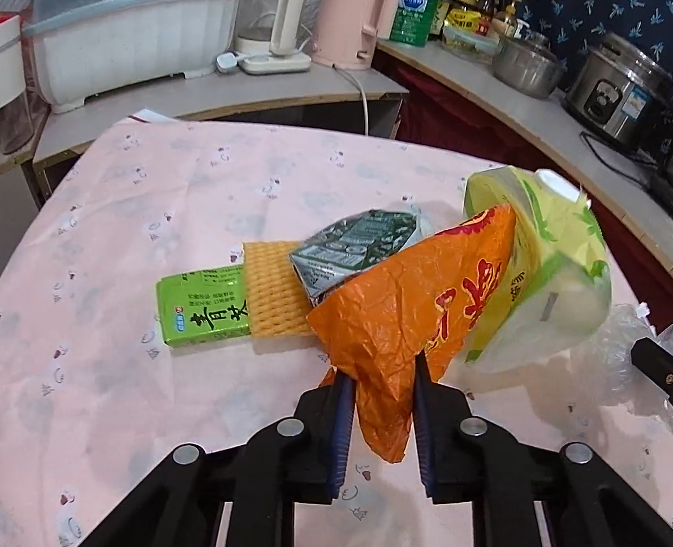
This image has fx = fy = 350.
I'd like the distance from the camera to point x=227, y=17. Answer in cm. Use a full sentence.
Point x=227, y=17 lies at roughly 45.9 centimetres from the camera.
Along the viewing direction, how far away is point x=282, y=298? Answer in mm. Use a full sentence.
Point x=282, y=298 has a depth from the camera of 200 millimetres.
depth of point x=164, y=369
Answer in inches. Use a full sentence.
From where the picture was taken, point x=164, y=369 is about 7.7 inches away.
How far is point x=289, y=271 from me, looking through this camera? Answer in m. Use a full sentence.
The camera sees point x=289, y=271 at a depth of 0.208 metres.
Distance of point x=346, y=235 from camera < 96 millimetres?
no
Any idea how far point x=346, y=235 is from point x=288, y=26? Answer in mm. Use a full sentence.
The distance separating point x=346, y=235 and point x=288, y=26 is roughly 515 millimetres.
